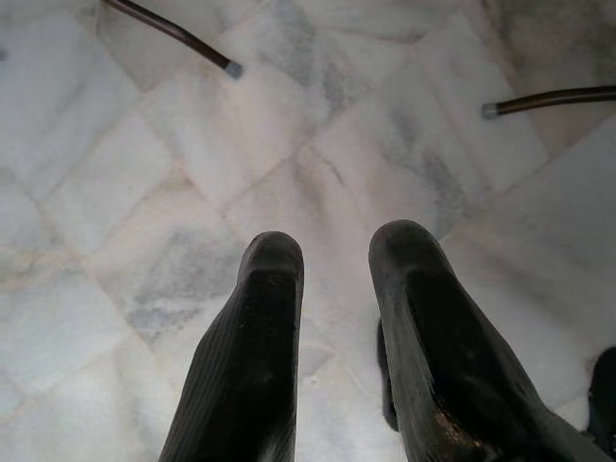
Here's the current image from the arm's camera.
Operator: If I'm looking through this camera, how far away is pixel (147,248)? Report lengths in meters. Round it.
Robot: Approximately 0.71m
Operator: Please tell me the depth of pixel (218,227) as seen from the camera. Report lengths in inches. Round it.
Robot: Approximately 27in
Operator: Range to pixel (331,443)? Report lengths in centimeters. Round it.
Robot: Approximately 64cm
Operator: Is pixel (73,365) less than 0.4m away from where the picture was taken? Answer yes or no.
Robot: No
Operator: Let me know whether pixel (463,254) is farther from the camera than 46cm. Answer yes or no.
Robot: Yes
